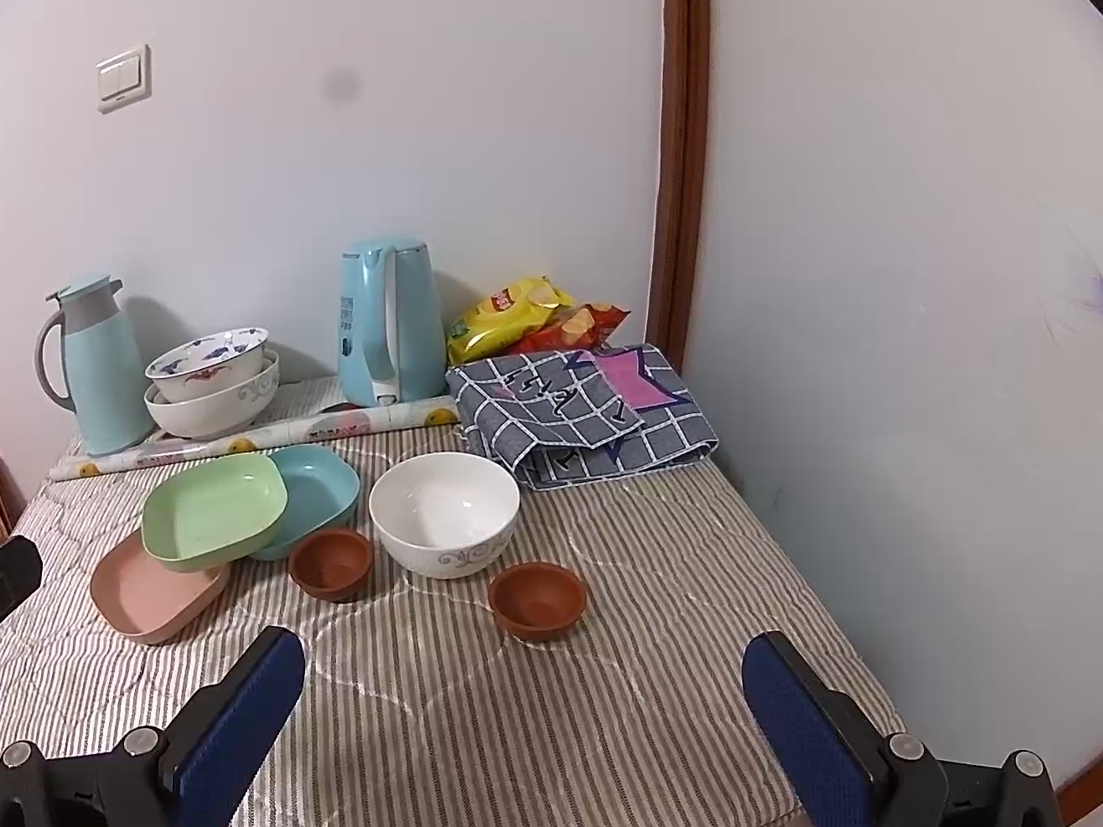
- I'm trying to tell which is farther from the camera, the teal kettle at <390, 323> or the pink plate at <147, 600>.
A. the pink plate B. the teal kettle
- B
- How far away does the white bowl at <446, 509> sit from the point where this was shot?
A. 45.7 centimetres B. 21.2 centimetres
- A
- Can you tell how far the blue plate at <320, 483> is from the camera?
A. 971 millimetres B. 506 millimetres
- B
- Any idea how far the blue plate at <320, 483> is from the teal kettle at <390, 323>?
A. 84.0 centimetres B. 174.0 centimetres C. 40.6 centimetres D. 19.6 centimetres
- D
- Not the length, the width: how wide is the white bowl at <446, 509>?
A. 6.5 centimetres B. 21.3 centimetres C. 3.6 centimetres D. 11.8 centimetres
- D
